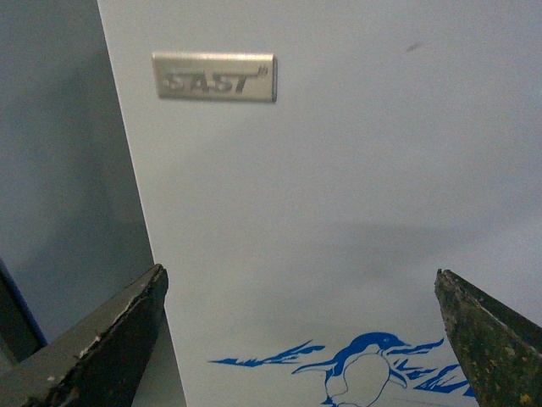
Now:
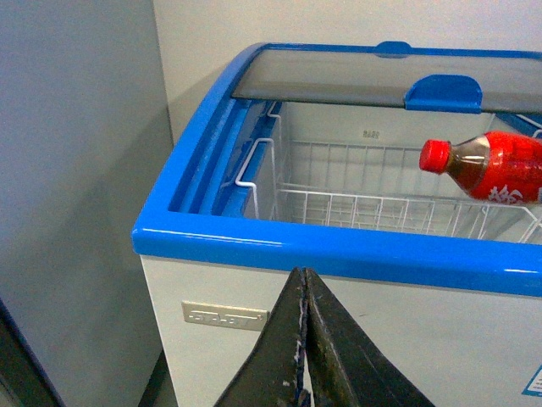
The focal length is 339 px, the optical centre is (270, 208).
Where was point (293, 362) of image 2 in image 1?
on the gripper
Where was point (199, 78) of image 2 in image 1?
hidden
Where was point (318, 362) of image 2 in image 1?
on the gripper
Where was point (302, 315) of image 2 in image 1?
on the gripper
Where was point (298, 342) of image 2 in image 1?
on the gripper
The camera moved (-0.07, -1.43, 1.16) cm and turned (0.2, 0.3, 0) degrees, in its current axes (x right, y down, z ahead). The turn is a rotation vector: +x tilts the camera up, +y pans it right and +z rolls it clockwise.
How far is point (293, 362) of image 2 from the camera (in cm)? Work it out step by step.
In image 1: it moves with the camera, so can't triangulate
Depth by eye ≈ 6.4 cm
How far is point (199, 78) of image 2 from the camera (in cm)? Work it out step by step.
In image 1: hidden, so can't triangulate
Depth by eye ≈ 74.2 cm
